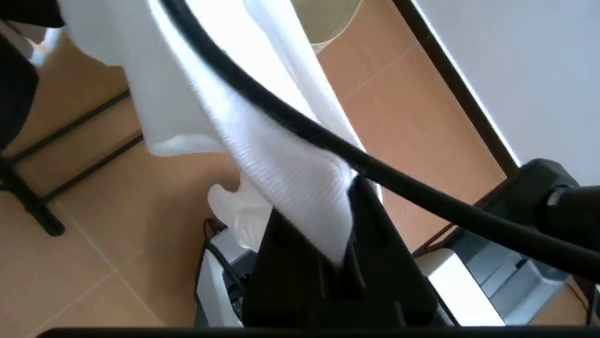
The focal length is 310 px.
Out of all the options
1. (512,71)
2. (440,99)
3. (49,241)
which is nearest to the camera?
(49,241)

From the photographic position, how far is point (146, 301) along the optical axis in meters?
1.095

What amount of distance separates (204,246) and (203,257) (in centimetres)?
3.4

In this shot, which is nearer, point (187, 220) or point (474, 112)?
point (187, 220)

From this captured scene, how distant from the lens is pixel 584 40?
3.361 feet

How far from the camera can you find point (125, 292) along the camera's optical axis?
1.080m

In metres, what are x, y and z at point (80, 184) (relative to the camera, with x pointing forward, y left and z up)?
(1.082, 0.761, -0.048)

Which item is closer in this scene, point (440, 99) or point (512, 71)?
point (512, 71)

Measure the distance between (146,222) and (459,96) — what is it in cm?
152.8

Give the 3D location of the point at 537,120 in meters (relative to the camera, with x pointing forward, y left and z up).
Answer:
(1.307, -1.044, 0.216)

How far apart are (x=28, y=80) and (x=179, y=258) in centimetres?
80.2

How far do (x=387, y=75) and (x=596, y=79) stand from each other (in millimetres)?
747

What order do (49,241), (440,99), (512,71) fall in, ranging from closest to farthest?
(49,241)
(512,71)
(440,99)

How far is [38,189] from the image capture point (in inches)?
41.07

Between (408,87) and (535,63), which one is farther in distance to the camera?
(408,87)

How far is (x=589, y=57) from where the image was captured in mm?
1043

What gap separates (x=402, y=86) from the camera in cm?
148.5

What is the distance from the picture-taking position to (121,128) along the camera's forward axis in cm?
113.1

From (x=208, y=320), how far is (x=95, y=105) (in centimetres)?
85.0

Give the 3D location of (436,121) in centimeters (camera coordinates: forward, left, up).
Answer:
(151.9, -69.9, 24.4)

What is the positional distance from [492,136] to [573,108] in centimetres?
35.6

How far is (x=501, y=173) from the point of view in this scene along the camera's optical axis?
160.3 cm

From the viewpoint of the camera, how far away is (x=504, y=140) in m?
1.480
